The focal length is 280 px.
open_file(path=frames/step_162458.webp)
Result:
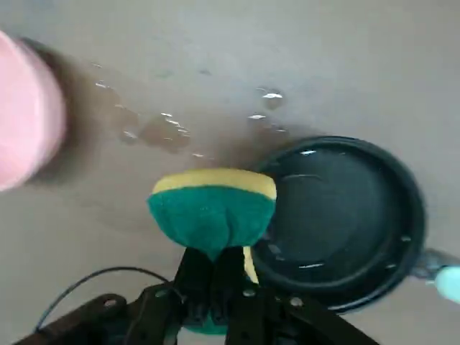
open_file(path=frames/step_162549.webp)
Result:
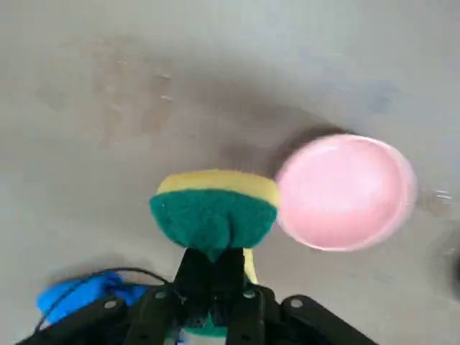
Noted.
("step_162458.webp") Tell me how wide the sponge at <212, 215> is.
Best guess: 6.2 centimeters.
